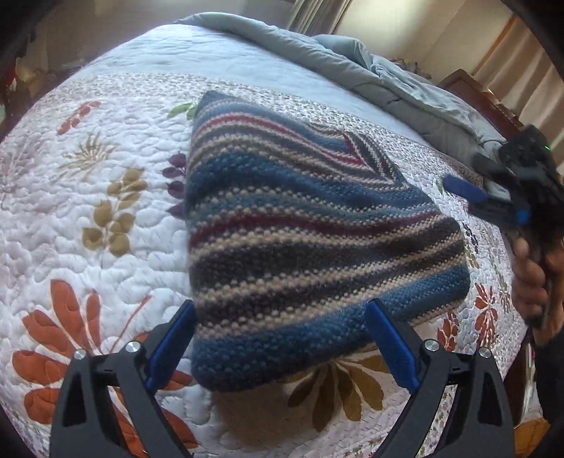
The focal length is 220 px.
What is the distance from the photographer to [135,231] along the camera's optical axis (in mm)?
168

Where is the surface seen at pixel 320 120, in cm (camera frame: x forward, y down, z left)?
(42.3, -26.6, -8.6)

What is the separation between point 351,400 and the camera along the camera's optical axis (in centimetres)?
15.7

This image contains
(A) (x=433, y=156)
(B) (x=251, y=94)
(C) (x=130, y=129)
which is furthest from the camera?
(A) (x=433, y=156)

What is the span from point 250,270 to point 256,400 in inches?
4.38

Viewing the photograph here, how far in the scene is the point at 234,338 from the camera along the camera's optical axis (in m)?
0.102

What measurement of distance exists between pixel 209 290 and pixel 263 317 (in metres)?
0.032

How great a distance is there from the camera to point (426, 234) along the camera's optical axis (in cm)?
18.1

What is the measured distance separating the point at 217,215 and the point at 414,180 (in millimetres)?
486

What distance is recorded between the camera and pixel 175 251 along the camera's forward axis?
17.5 centimetres

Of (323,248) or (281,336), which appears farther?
(323,248)

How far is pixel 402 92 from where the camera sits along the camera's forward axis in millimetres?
585

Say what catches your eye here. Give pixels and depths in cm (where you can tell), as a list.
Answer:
- floral quilt (98,218): 15.6 cm
- grey duvet (370,73): 60.8 cm
- dark wooden headboard (486,101)
- striped knitted garment (310,225)

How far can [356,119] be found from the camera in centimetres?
51.1

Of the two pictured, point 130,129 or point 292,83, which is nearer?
point 130,129

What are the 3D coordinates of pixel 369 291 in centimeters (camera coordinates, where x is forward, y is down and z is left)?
(14.6, 3.8, -6.4)

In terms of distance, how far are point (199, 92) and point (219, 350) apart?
0.455 metres

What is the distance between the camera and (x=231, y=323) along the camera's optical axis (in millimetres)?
104
